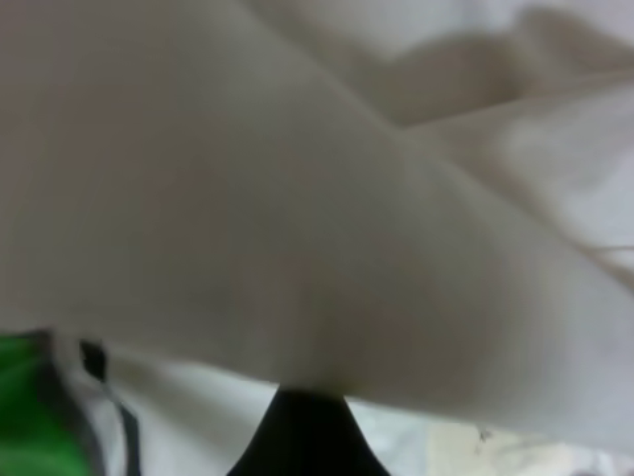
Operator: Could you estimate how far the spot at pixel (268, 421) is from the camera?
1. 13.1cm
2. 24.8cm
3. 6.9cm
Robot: 3.
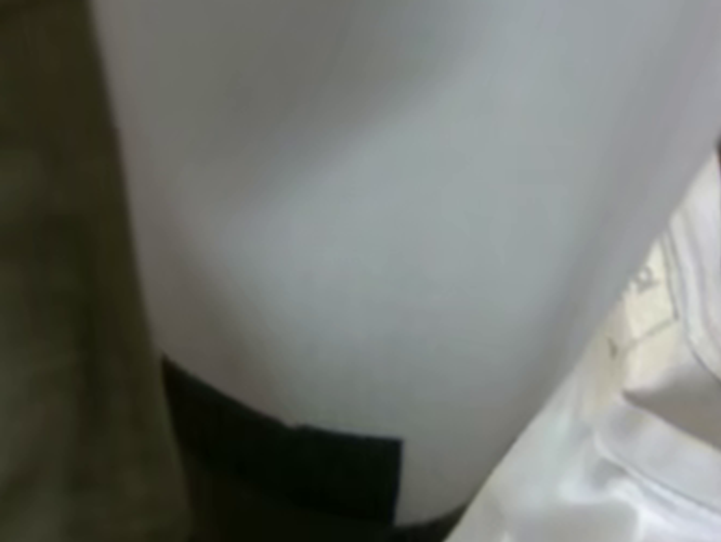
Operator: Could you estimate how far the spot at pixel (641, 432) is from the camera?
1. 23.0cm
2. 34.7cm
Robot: 1.
